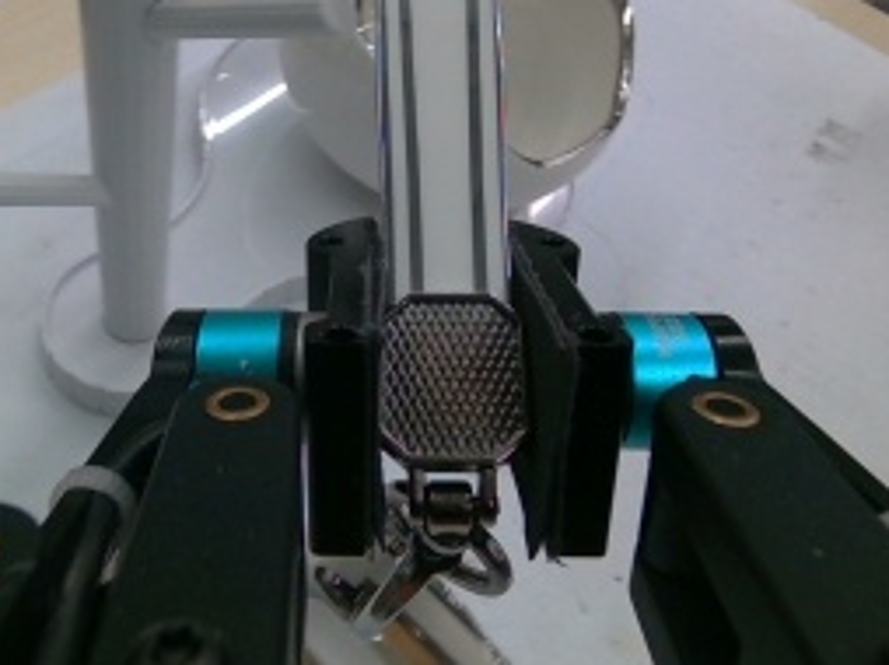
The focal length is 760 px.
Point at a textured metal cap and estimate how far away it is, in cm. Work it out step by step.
Location: (449, 334)
Edges: (451, 295), (451, 467)
Size in the image = 467 - 295 = 172 px
Real size ~ 2.0 cm
Depth = focal length * real size / size in the image = 760 * 2.0 / 172 = 8.8 cm
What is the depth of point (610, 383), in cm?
7.5
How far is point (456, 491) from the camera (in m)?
0.090
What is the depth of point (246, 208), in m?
0.282
